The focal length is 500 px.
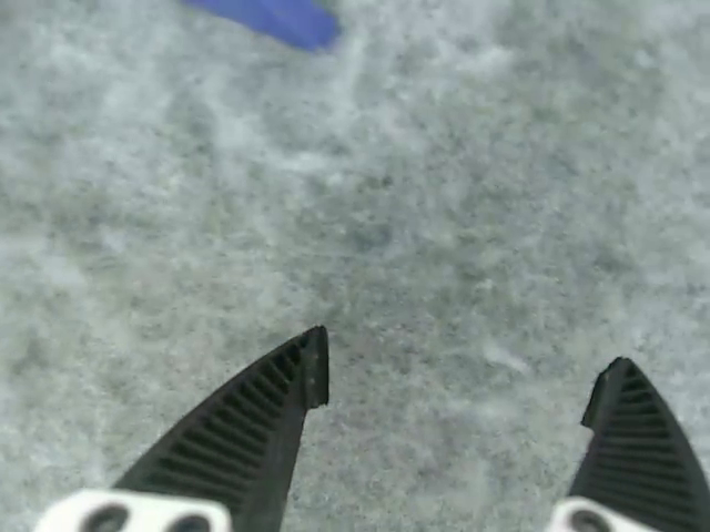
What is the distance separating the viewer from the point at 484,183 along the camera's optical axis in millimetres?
128

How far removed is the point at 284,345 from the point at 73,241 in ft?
0.194

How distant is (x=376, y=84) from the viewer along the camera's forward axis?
0.120 metres

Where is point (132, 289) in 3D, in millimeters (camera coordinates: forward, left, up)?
(128, 55, -8)

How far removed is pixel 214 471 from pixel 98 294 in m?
0.066

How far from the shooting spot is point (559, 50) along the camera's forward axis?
121 millimetres

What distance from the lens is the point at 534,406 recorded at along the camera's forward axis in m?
0.140

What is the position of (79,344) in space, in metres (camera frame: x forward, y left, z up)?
(0.130, 0.069, -0.022)

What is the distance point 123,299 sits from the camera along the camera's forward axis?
128mm

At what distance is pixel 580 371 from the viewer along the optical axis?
0.139 meters

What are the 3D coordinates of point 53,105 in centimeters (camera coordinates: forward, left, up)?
(11.9, 6.9, 3.6)

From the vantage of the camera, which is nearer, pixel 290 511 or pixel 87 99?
pixel 87 99

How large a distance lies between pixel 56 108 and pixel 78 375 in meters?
0.067

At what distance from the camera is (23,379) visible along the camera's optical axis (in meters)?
0.131

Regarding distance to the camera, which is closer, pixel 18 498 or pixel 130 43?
pixel 130 43

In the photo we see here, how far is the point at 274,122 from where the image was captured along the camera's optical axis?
0.396 ft

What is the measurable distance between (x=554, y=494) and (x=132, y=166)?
14.5 cm

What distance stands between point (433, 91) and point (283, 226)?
1.93 inches

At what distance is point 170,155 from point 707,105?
0.133 meters

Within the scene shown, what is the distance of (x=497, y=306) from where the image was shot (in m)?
0.134
